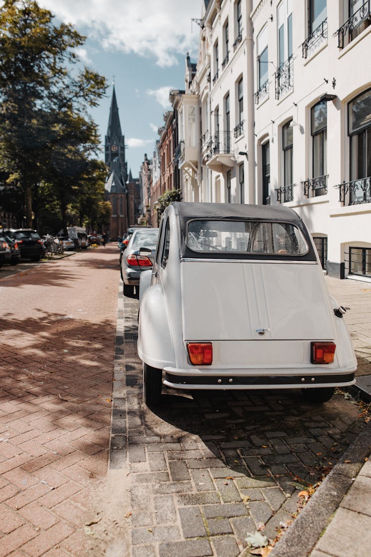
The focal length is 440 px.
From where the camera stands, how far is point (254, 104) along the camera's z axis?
18.9 m

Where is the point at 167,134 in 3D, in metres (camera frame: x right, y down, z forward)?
(-2.07, -16.52, 49.94)

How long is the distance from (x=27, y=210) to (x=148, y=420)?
30004mm

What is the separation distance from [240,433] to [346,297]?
627 cm

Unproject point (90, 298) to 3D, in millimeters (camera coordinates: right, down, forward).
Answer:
(-2452, 510, 11203)

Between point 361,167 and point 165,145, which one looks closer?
point 361,167

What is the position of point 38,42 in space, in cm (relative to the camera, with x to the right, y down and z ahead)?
(-859, -1382, 2548)

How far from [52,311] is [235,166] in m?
14.8

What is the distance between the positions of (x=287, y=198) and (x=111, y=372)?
38.9 ft

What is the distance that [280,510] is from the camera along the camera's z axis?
2.65 meters

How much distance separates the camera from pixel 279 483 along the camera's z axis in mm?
2934

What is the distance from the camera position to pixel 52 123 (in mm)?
27344

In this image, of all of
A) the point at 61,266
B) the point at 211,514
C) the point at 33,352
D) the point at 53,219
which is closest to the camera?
the point at 211,514

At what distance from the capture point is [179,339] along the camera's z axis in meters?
3.56

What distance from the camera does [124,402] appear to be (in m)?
4.30

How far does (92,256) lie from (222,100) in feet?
50.1

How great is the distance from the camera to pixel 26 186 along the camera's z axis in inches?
1182

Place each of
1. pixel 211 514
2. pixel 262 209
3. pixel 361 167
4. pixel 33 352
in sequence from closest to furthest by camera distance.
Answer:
pixel 211 514 → pixel 262 209 → pixel 33 352 → pixel 361 167

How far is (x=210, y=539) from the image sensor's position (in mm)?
2379

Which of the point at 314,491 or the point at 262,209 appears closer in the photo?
the point at 314,491

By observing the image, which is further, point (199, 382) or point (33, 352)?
point (33, 352)

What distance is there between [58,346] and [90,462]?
3.46 m

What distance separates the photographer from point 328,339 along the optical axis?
3652 millimetres
